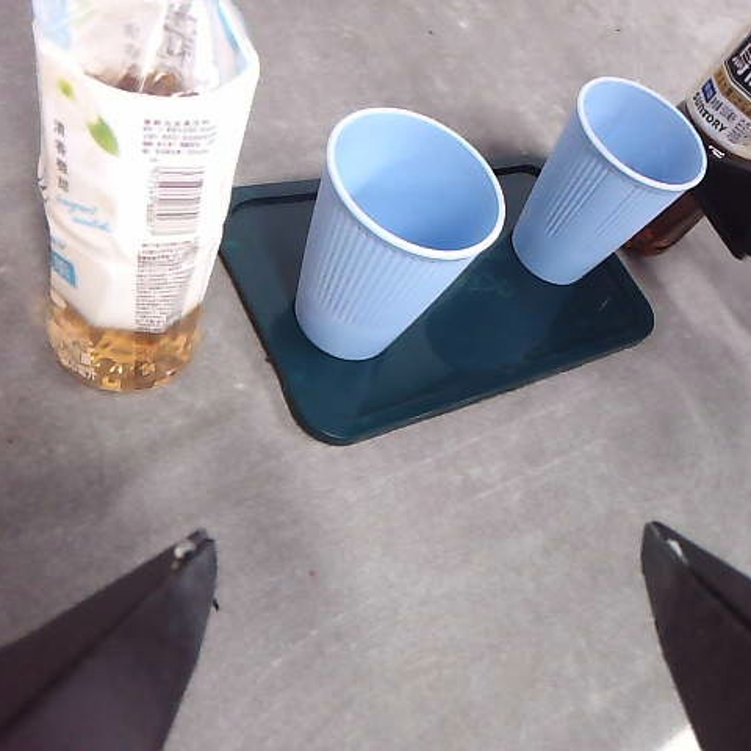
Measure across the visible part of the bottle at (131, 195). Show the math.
Actual span ≈ 6.0 cm
Edge pixels: (43, 195), (229, 195)
Apparent span = 229 - 43 = 186 px
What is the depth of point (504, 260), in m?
0.467
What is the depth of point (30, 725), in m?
0.075
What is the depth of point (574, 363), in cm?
44.5
